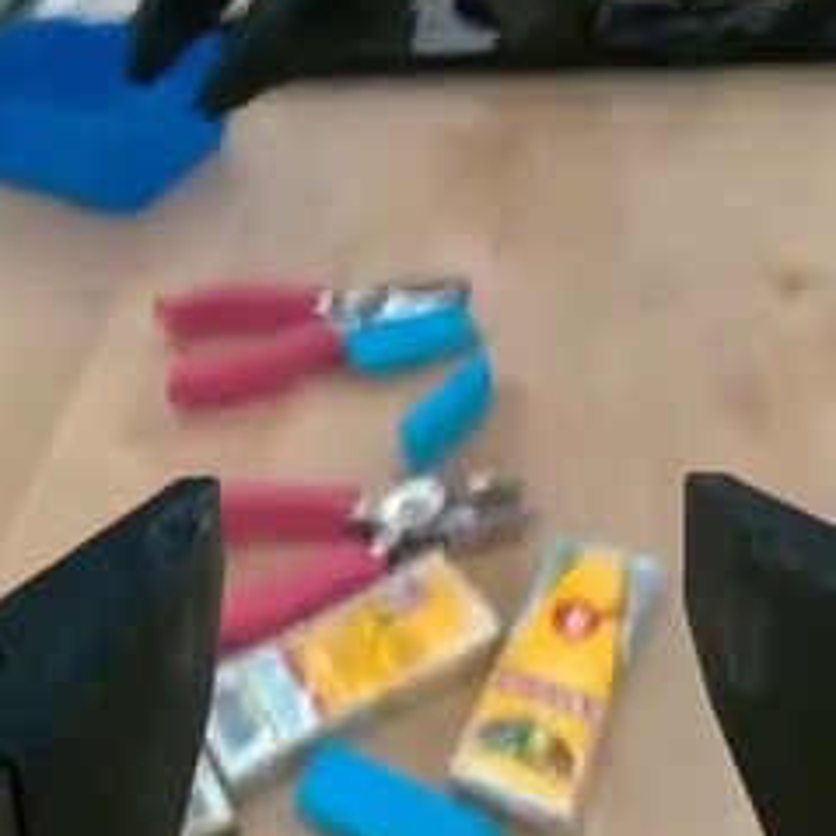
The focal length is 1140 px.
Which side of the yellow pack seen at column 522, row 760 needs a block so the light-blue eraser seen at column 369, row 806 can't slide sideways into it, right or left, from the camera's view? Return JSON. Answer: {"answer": "left"}
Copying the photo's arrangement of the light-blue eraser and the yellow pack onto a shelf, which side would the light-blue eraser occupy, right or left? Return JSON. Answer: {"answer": "left"}
